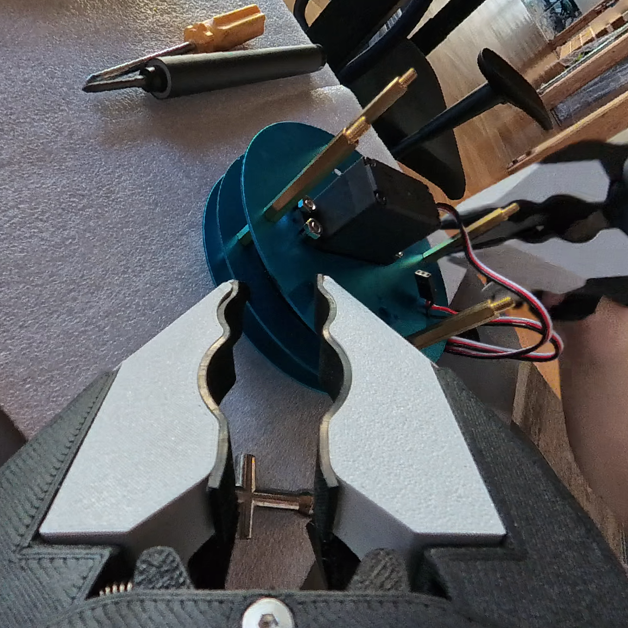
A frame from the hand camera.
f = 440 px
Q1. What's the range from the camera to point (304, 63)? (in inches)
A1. Around 11.3 in.

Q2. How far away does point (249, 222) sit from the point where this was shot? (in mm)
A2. Around 149 mm.

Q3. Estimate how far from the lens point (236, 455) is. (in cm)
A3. Around 15.6 cm.

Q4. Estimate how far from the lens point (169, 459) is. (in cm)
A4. Around 7.3 cm.

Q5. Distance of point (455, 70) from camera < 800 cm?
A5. Yes.

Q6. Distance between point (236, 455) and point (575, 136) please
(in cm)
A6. Around 374.0 cm.

